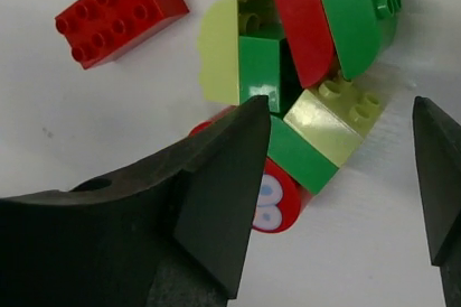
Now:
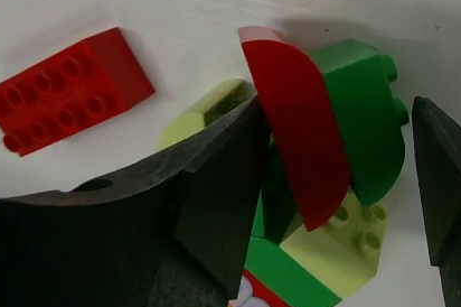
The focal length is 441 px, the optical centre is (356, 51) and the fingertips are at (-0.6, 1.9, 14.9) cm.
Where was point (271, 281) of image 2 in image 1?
[280, 157]
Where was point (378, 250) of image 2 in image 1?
[369, 123]
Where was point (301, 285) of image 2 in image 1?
[305, 158]
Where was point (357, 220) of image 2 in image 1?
[350, 97]
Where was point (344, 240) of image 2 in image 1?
[338, 111]
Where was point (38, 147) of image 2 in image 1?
[98, 57]
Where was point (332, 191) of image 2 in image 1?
[322, 59]
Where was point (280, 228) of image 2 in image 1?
[286, 107]
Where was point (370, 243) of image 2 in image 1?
[361, 114]
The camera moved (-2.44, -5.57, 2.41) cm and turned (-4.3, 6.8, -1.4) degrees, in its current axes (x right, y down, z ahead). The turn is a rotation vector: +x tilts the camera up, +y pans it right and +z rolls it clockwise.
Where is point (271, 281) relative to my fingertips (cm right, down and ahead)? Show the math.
Same point in image 1: (280, 157)
Lens distortion: small
With the camera's turn undone = (280, 157) rotated by (4.3, -6.8, 1.4) degrees = (224, 122)
Disparity in y = 122 − 281 = -159 px
Pixels from centre = 122 − 51 = 71 px
Depth = (focal length × move down − pixels from centre × move ahead) / disparity = (441 × (-5.57) − 71 × 2.41) / (-159) = (-2456.37 − 171.11) / (-159) = -2627.48 / (-159) = 16.5 cm
Right of the camera = (x − centre x) × depth / focal length = (271 − 356) × 16.5 / 441 = -3.2 cm
Down from the camera = (y − centre y) × depth / focal length = (281 − 51) × 16.5 / 441 = 8.6 cm
Offset = (right, down, depth) − fingertips = (-3.2, 8.6, 16.5) − (-0.6, 1.9, 14.9) = (-2.6, 6.7, 1.6) cm
Would closing now pinch that exact spot? no
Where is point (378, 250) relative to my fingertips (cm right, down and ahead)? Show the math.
Same point in image 1: (369, 123)
Lens distortion: small
With the camera's turn undone = (369, 123) rotated by (4.3, -6.8, 1.4) degrees = (315, 89)
Disparity in y = 89 − 250 = -161 px
Pixels from centre = 89 − 51 = 38 px
Depth = (focal length × move down − pixels from centre × move ahead) / disparity = (441 × (-5.57) − 38 × 2.41) / (-161) = (-2456.37 − 91.58) / (-161) = -2547.95 / (-161) = 15.8 cm
Right of the camera = (x − centre x) × depth / focal length = (378 − 356) × 15.8 / 441 = 0.8 cm
Down from the camera = (y − centre y) × depth / focal length = (250 − 51) × 15.8 / 441 = 7.1 cm
Offset = (right, down, depth) − fingertips = (0.8, 7.1, 15.8) − (-0.6, 1.9, 14.9) = (1.4, 5.2, 0.9) cm
Would closing now pinch that exact spot? no
